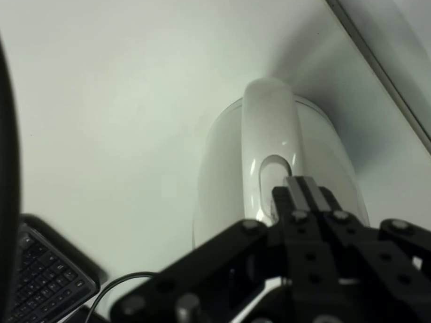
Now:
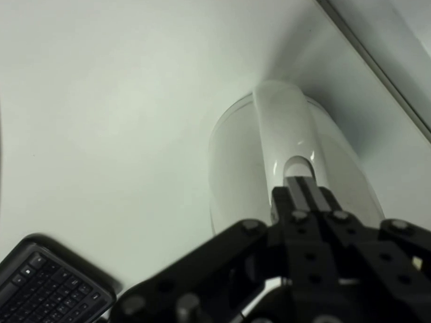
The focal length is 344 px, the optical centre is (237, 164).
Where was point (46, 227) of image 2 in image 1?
[38, 209]
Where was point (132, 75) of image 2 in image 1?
[133, 63]
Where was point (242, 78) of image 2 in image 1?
[245, 76]
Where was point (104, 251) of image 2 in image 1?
[93, 239]
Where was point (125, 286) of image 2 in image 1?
[110, 277]
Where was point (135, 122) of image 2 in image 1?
[133, 111]
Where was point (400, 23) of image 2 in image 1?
[406, 30]
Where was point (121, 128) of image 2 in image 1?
[118, 116]
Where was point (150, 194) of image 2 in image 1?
[143, 187]
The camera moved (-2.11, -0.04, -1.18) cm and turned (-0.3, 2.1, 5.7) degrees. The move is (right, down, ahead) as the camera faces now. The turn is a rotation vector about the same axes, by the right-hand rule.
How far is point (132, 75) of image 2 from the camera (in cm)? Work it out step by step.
Same point in image 1: (133, 63)
Lens distortion: small
With the camera's turn undone = (133, 63) rotated by (0.3, -2.1, -5.7) degrees = (109, 71)
Parallax in x = 109 - 132 = -23 px
Pixels from centre = 109 - 237 = -128 px
Depth = (focal length · move right - pixels from centre · move ahead) / parallax = (344 · (-2.11) - (-128) · (-1.18)) / (-23) = (-725.84 - 151.04) / (-23) = -876.88 / (-23) = 38.1 cm
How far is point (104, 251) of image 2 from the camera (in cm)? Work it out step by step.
Same point in image 1: (93, 239)
Lens distortion: small
With the camera's turn undone = (93, 239) rotated by (0.3, -2.1, -5.7) degrees = (86, 253)
Parallax in x = 86 - 104 = -18 px
Pixels from centre = 86 - 237 = -151 px
Depth = (focal length · move right - pixels from centre · move ahead) / parallax = (344 · (-2.11) - (-151) · (-1.18)) / (-18) = (-725.84 - 178.18) / (-18) = -904.02 / (-18) = 50.2 cm
